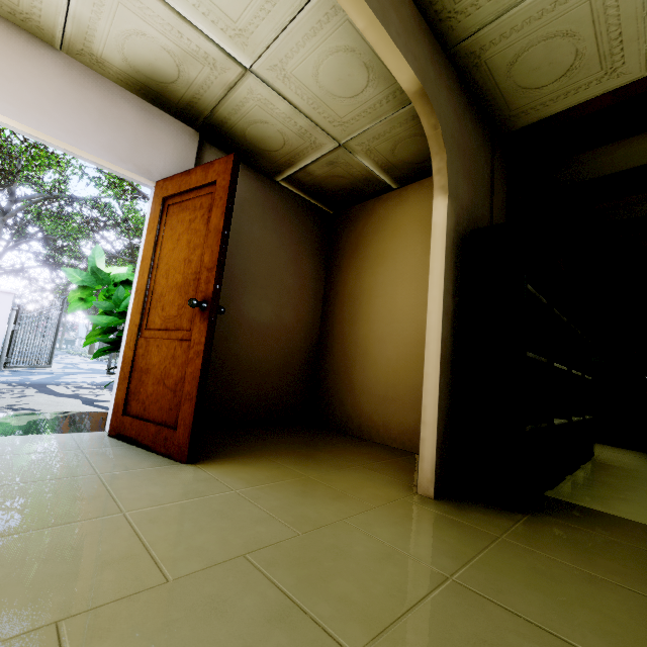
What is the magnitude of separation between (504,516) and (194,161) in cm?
359

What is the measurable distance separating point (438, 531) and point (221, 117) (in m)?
3.40

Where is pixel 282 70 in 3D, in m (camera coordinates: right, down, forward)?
(-0.30, -1.84, 2.35)

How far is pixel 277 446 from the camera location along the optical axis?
2672 mm

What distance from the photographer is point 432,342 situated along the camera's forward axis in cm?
199

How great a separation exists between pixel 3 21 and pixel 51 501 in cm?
305

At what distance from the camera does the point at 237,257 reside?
3361 mm

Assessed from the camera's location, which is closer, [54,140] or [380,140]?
[54,140]

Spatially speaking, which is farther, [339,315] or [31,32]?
[339,315]

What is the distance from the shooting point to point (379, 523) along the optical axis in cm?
146

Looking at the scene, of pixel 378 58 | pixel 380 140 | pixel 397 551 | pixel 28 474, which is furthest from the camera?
pixel 380 140

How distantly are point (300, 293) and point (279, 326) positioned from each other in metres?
0.51

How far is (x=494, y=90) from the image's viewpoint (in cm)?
238

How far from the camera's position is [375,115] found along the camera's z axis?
2668mm

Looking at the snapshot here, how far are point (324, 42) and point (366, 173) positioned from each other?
1.42 meters

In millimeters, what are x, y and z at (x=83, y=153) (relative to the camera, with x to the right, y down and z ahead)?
(-1834, -1301, 2471)

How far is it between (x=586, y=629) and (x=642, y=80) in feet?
10.3

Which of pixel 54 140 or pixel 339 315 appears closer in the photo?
pixel 54 140

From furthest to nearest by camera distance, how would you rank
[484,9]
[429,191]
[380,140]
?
[429,191]
[380,140]
[484,9]

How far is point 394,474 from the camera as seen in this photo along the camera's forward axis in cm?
221

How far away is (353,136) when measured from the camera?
295 centimetres

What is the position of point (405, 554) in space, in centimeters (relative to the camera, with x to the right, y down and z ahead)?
(31, 87, 122)

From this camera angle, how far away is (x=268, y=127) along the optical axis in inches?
115
